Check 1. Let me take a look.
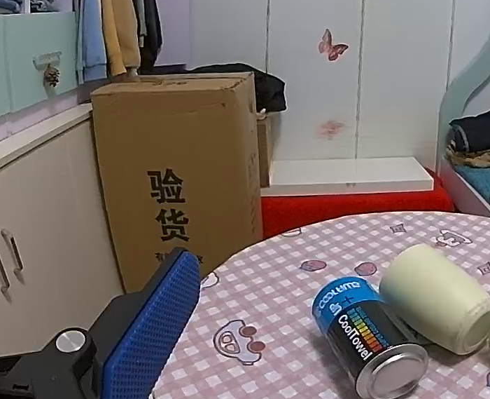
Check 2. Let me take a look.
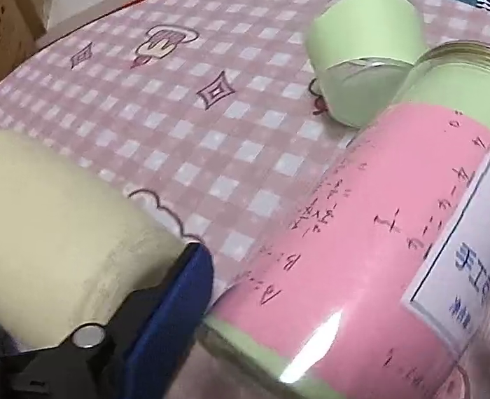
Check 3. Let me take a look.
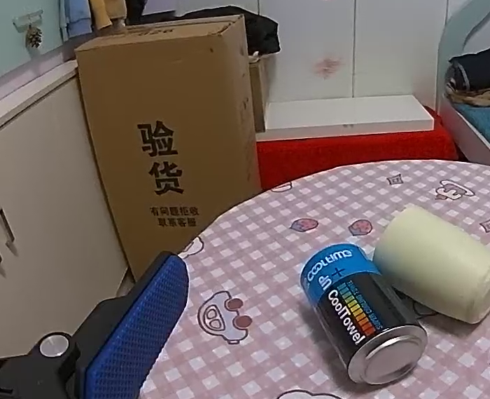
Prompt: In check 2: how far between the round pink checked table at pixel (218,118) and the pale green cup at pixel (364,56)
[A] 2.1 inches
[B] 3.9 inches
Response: [B] 3.9 inches

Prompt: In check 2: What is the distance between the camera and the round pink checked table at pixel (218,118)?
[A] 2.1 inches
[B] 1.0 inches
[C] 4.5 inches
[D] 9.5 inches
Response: [D] 9.5 inches

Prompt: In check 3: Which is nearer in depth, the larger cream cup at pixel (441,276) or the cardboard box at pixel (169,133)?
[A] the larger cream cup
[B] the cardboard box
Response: [A] the larger cream cup

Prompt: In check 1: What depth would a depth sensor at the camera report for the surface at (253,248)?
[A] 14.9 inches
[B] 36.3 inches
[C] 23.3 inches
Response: [C] 23.3 inches

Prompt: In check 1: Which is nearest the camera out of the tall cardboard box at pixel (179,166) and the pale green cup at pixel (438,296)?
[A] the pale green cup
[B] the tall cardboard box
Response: [A] the pale green cup

